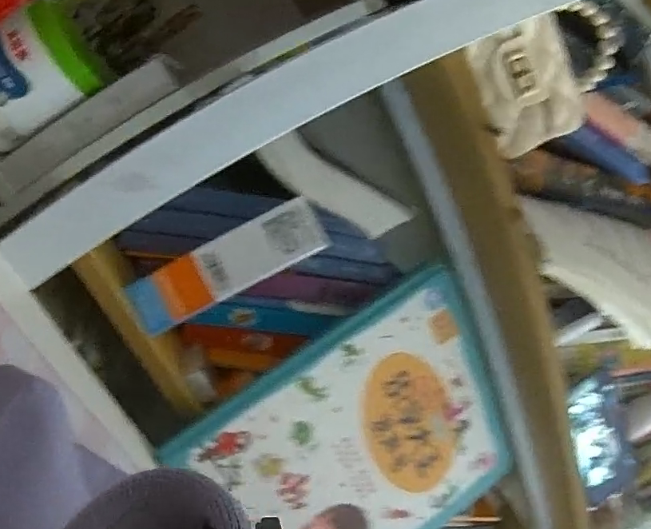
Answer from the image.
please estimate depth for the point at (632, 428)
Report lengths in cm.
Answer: The camera is 60.3 cm from the point at (632, 428).
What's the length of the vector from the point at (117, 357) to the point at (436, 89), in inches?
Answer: Straight line: 12.9 in.
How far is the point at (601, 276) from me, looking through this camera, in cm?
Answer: It's roughly 42.1 cm from the lens.
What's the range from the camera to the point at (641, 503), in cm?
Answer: Approximately 60.9 cm.
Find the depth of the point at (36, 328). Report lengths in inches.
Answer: Roughly 13.4 in from the viewpoint.
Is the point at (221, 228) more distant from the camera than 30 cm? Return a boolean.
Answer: true
